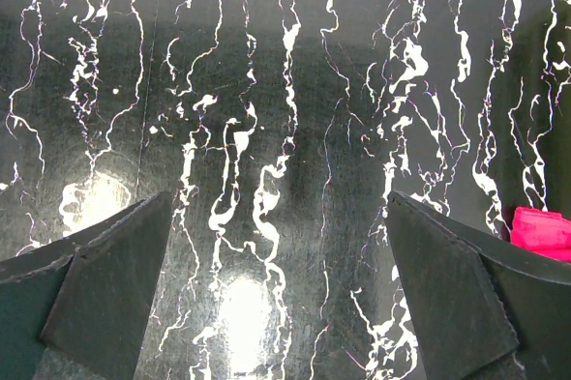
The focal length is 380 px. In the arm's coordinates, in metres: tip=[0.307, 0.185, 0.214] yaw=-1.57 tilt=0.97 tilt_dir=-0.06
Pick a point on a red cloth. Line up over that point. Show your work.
Red cloth: pixel (540, 232)
Spot straight below the gripper: (260, 194)
Offset right in the picture ≈ 0.266 m
Offset up in the picture ≈ -0.039 m
Picture right, in the arm's axes = (cos(yaw), sin(yaw)) = (cos(-1.57), sin(-1.57)) = (0.001, -1.000)
Picture up, in the arm's axes = (-sin(yaw), cos(yaw)) = (1.000, 0.001)
Move = offset right × picture right + offset up × picture up = 0.266 × (0.001, -1.000) + (-0.039) × (1.000, 0.001) = (-0.039, -0.266) m
Target = tip + move = (0.307, 0.185) + (-0.039, -0.266) = (0.268, -0.081) m
Length of the move = √((-0.039)² + (-0.266)²) = 0.269 m
Lined up already (within 0.02 m)? 0.269 ≥ 0.02, so no
